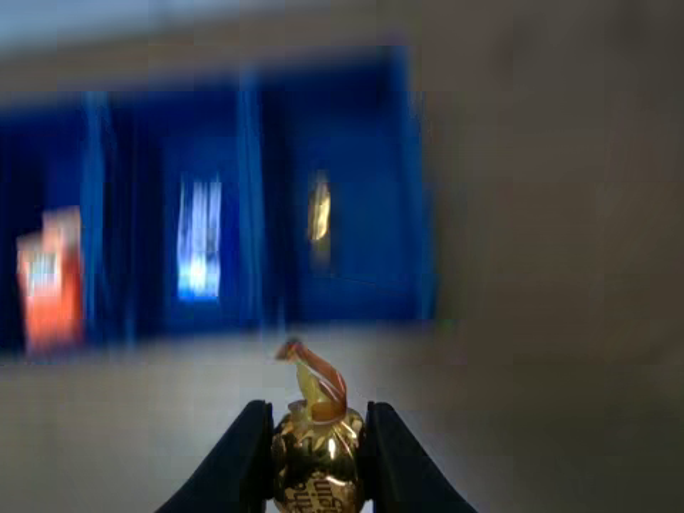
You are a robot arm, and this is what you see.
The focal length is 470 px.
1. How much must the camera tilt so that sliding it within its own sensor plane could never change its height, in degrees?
13
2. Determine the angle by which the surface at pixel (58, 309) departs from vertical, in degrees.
79
